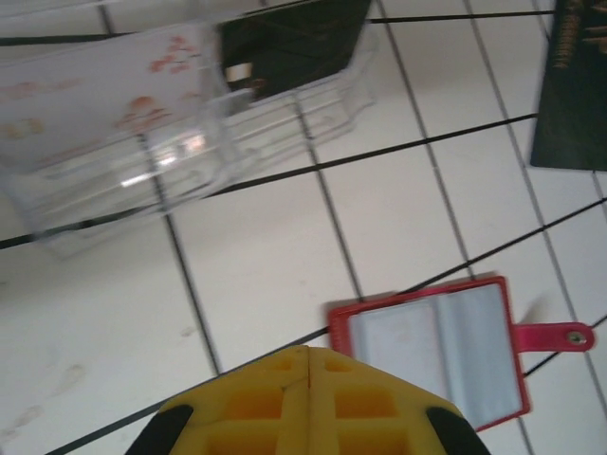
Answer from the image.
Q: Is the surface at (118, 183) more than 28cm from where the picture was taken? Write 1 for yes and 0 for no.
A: 0
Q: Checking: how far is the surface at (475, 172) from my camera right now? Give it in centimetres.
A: 30.5
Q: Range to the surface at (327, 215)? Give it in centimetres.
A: 24.5
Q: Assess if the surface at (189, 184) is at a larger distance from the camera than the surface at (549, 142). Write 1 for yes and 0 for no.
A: 0
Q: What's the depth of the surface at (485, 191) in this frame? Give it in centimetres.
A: 30.6
